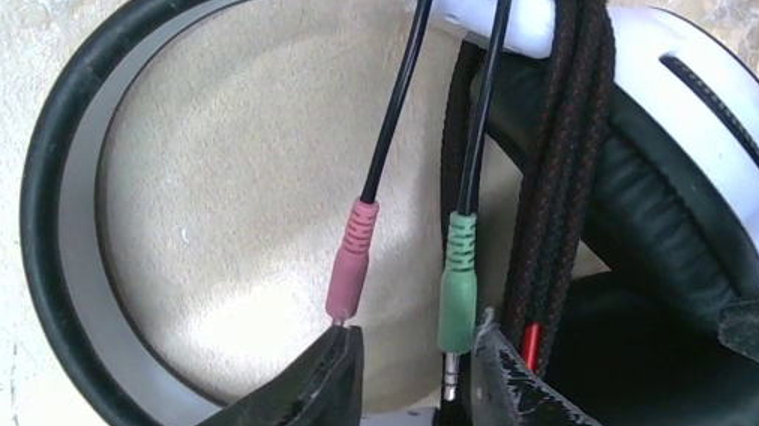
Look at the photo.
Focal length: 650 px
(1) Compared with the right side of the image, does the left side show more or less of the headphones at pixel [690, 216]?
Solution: less
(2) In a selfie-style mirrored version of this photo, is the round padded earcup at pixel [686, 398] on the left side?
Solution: yes
